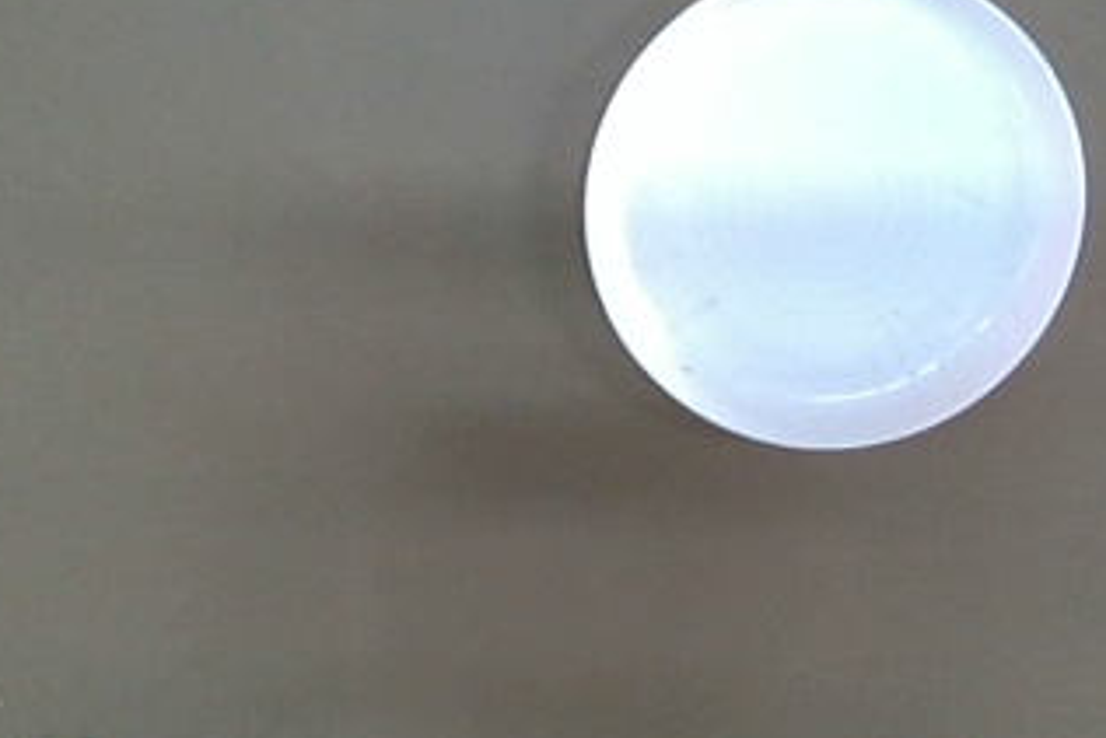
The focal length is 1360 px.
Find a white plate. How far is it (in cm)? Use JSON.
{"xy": [838, 190], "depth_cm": 50.8}
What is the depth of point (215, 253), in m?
0.518
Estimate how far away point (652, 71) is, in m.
0.493
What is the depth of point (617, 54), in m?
0.501
